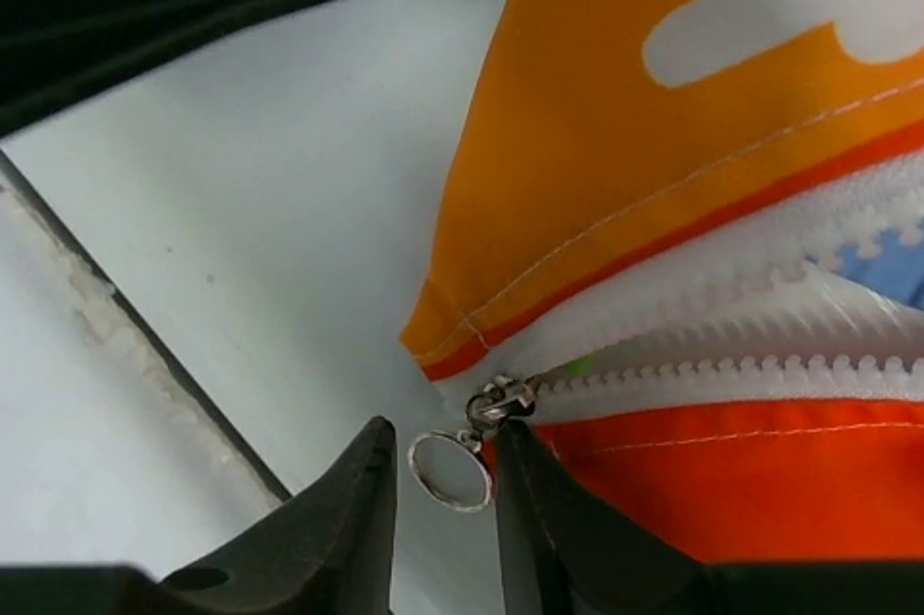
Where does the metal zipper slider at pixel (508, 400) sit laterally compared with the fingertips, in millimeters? Right: 12 mm
